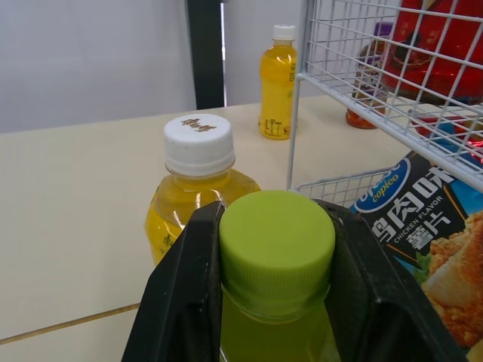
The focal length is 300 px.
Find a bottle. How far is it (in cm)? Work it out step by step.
Location: (277, 67)
Endpoints: (274, 139), (280, 25)
Apparent size = √((280 − 274)² + (139 − 25)²) = 114 px
Physical size ≈ 15.6 cm
Distance = focal length × physical size ÷ apparent size = 300 × 15.6 ÷ 114 = 41.1 cm
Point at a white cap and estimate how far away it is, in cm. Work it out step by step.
Location: (198, 139)
Endpoints: (164, 146), (232, 143)
Apparent size = √((232 − 164)² + (146 − 143)²) = 68 px
Physical size ≈ 2.8 cm
Distance = focal length × physical size ÷ apparent size = 300 × 2.8 ÷ 68 = 12.4 cm
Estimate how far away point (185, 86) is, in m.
0.694
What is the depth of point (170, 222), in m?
0.127
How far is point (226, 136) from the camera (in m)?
0.121
